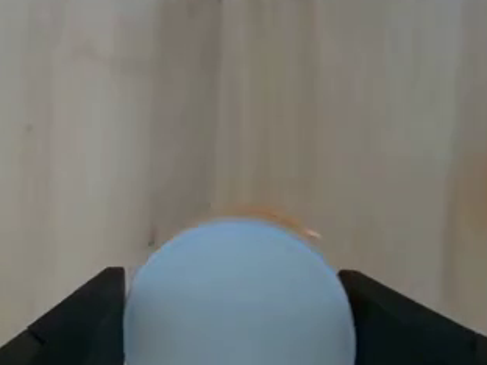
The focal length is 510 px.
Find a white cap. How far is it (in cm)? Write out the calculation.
Location: (239, 334)
Opposite edges: (125, 334), (353, 334)
Size in pixels = 353 - 125 = 228 px
Real size: about 4.2 cm
Distance from the camera = focal length * real size / size in pixels = 510 * 4.2 / 228 = 9.4 cm
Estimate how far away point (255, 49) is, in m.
0.187
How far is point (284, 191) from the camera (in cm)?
18.9
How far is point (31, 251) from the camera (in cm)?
24.2
